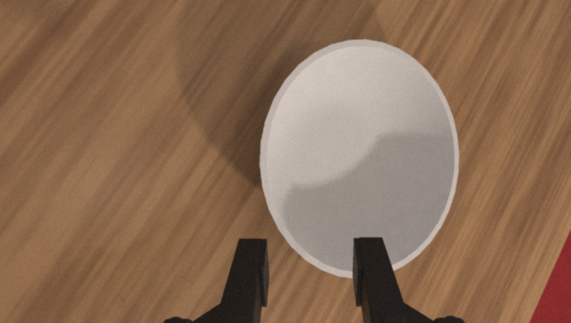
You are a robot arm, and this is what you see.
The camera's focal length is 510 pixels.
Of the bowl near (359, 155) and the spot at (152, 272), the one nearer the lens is the spot at (152, 272).
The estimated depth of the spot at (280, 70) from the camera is 25 centimetres.
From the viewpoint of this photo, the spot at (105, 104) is 21 centimetres away.
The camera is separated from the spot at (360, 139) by 27 centimetres.
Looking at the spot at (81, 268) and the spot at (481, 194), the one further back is the spot at (481, 194).
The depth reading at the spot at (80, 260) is 21 centimetres.
